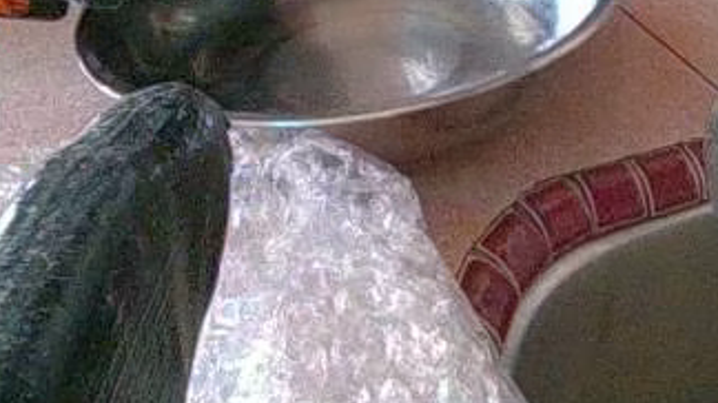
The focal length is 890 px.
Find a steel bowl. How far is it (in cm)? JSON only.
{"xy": [415, 5], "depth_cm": 33.4}
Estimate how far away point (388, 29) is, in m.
0.320
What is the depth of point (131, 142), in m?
0.079
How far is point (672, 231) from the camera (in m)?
0.266
